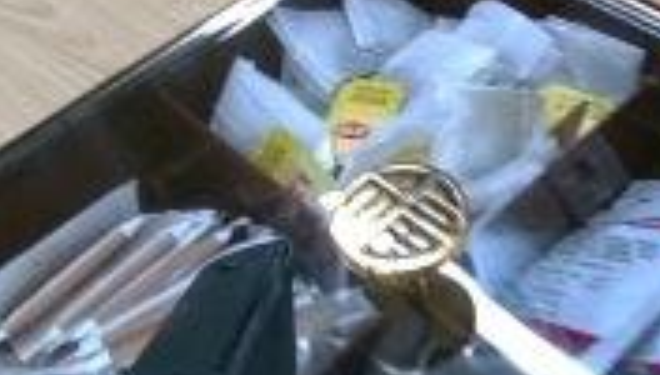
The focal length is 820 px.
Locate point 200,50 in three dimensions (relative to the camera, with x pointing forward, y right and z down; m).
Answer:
(0.287, -0.043, -0.046)

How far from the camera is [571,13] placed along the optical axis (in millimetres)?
281

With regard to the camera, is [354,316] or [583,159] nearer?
[354,316]

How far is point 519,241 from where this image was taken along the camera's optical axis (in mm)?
242

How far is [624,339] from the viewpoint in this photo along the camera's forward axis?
0.195 m

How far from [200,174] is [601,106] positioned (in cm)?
13.7

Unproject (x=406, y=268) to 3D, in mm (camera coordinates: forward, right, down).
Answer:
(180, 17, 18)

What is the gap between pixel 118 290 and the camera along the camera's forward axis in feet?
0.833

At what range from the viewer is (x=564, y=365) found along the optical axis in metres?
0.193

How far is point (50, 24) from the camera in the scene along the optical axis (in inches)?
16.16

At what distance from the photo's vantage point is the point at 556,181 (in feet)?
0.792

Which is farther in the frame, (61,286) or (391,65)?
(391,65)

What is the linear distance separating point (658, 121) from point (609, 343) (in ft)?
0.340

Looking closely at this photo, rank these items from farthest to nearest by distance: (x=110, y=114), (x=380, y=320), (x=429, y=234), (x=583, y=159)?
1. (x=110, y=114)
2. (x=583, y=159)
3. (x=380, y=320)
4. (x=429, y=234)

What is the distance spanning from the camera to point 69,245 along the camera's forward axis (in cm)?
25.7

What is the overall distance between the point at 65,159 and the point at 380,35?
0.115 m

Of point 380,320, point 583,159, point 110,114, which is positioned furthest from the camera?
point 110,114

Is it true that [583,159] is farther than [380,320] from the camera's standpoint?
Yes

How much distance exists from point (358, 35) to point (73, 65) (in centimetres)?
15.3

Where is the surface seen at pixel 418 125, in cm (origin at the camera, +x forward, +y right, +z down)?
(25.0, 2.7, -1.9)

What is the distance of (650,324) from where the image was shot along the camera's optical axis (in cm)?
19.8

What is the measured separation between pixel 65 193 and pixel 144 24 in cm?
14.8

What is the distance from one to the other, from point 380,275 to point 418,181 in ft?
0.090
